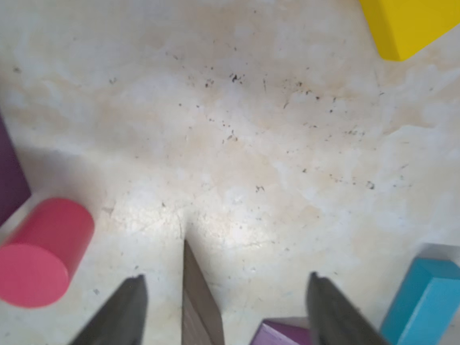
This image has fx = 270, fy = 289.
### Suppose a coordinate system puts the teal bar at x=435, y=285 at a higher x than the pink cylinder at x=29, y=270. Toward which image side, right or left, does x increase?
Right

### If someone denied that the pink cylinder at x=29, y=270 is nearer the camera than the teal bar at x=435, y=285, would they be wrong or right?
Wrong

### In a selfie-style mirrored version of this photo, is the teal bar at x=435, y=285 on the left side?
Yes

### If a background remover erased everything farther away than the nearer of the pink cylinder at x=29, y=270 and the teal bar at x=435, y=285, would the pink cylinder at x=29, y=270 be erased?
No

